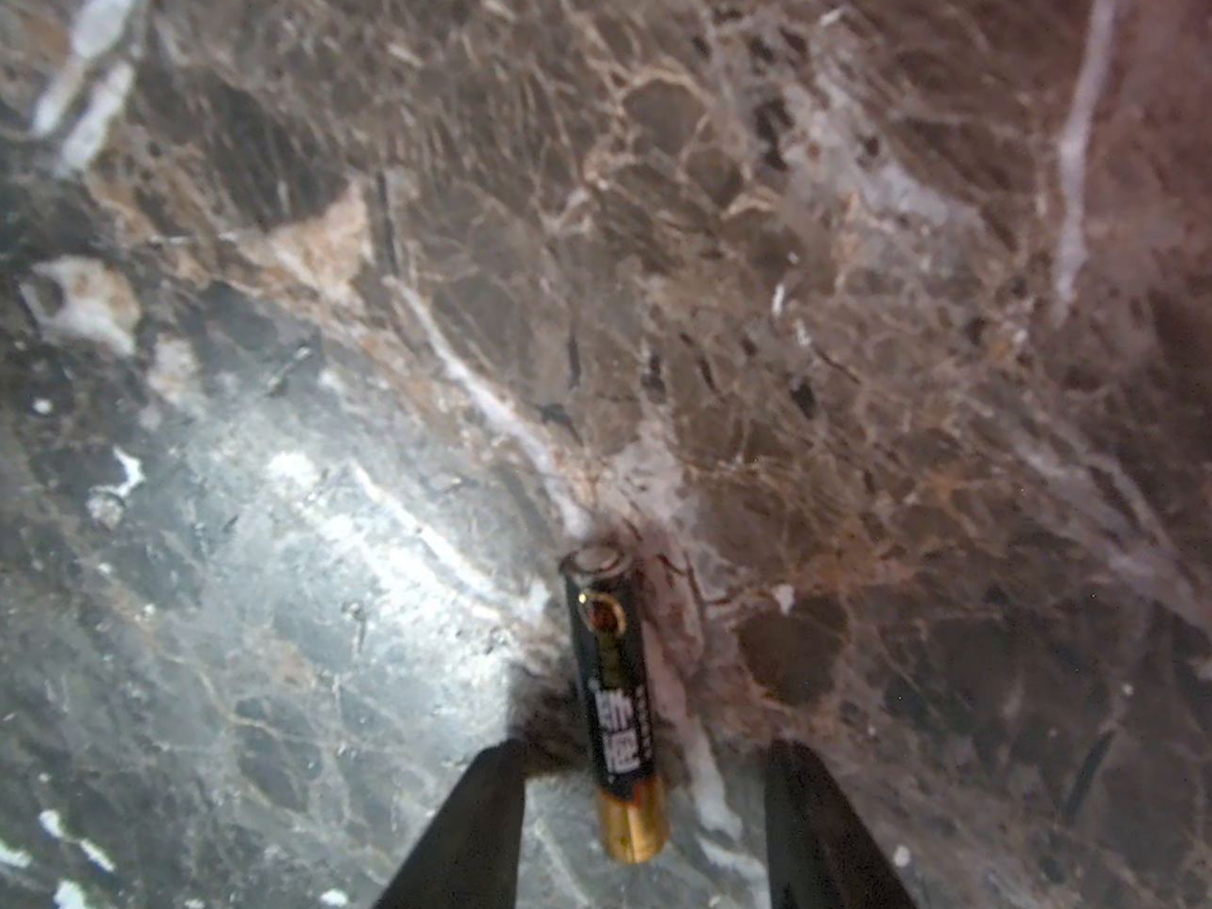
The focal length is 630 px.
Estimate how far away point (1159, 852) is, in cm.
9.9
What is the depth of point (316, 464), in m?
0.092
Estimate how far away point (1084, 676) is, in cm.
9.3
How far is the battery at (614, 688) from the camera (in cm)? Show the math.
True size ≈ 4.4 cm
Opposite edges: (595, 544), (639, 863)
Apparent size = √((639 - 595)² + (863 - 544)²) = 322 px
Distance from the camera = focal length × true size / apparent size = 630 × 4.4 / 322 = 8.6 cm
